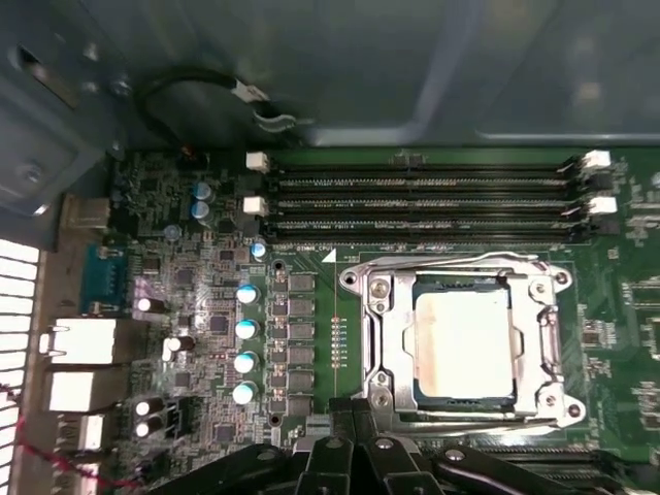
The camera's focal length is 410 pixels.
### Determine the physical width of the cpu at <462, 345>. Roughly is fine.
roughly 4 cm

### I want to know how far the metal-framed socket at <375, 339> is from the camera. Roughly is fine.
roughly 17 cm

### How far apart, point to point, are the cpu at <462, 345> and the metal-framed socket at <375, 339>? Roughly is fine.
roughly 4 cm

